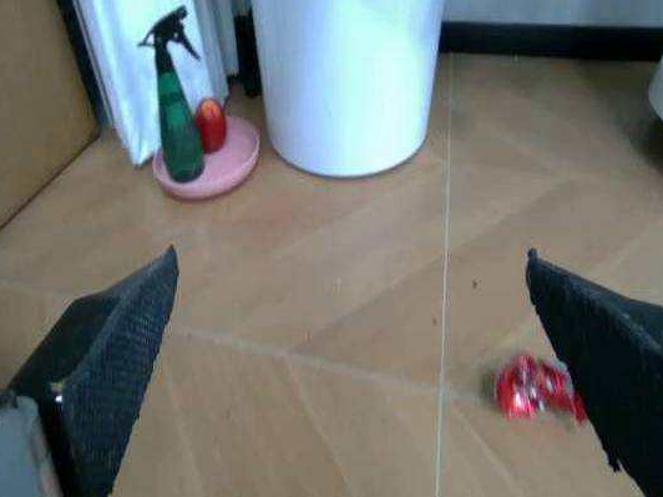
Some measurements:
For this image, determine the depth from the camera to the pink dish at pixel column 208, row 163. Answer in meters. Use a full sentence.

From where the picture was taken, the pink dish at pixel column 208, row 163 is about 0.803 meters away.

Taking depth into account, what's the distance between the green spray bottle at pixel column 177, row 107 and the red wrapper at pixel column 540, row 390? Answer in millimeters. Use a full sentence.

The Euclidean distance from the green spray bottle at pixel column 177, row 107 to the red wrapper at pixel column 540, row 390 measures 663 millimeters.

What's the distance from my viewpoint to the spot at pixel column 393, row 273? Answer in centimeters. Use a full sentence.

The spot at pixel column 393, row 273 lies at roughly 62.0 centimeters from the camera.

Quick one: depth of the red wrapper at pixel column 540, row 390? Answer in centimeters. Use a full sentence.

The distance between the lens and the red wrapper at pixel column 540, row 390 is 46.8 centimeters.

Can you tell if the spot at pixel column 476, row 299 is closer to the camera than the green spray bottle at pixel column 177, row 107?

Yes

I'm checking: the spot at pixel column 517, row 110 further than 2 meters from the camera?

No

